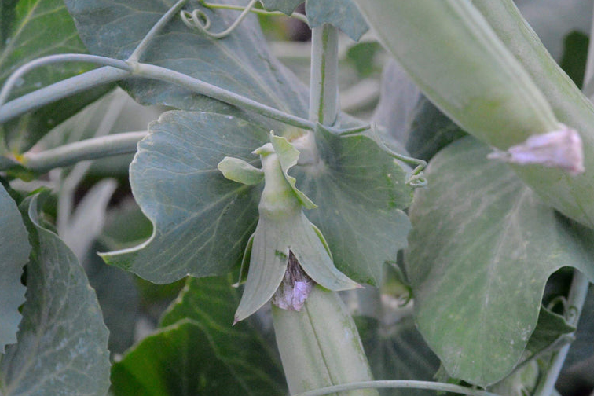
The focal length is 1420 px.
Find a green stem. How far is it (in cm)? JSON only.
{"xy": [324, 75], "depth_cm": 25.4}
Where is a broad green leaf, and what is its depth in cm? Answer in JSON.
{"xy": [49, 372], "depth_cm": 26.9}
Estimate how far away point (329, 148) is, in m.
0.249
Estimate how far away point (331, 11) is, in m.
0.239
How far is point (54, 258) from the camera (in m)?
0.264
